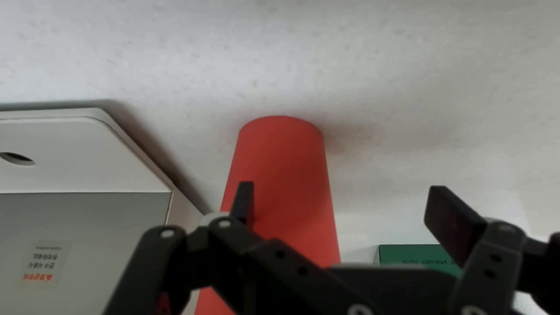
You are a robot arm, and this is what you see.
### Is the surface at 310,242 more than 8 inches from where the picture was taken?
nope

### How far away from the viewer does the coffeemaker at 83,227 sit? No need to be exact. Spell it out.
ten inches

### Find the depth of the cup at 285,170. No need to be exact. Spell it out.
seven inches

